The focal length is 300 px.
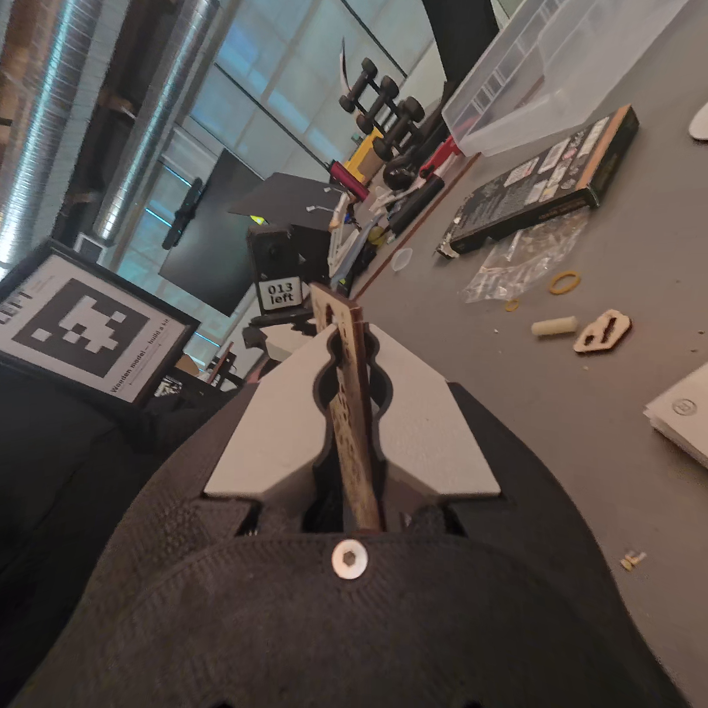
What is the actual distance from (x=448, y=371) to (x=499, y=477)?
0.217 m

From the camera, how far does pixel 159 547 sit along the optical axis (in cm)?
5.4

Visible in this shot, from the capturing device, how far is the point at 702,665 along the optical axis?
0.098 meters

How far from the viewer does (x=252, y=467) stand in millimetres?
68

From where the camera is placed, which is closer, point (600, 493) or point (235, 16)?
point (600, 493)

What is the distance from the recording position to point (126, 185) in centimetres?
376.8

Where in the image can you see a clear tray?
(555,76)

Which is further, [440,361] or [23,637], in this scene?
[440,361]

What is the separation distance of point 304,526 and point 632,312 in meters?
0.338

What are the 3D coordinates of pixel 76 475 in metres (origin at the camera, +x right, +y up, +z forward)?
(-0.236, -0.103, 0.253)

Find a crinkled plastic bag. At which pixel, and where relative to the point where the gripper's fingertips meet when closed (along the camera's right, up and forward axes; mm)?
[524,260], offset (155, 70, 117)

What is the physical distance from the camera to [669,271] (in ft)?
0.566

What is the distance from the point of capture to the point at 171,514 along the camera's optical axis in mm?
59

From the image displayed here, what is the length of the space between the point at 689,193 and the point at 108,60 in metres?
3.874

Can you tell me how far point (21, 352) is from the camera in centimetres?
54.0

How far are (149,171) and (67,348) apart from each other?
4.616m

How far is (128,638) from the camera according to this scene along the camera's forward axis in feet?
0.135

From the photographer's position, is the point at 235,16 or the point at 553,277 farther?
the point at 235,16

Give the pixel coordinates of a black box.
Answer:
(544,184)

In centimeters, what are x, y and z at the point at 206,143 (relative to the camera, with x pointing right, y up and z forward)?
(-208.5, 297.3, 420.5)
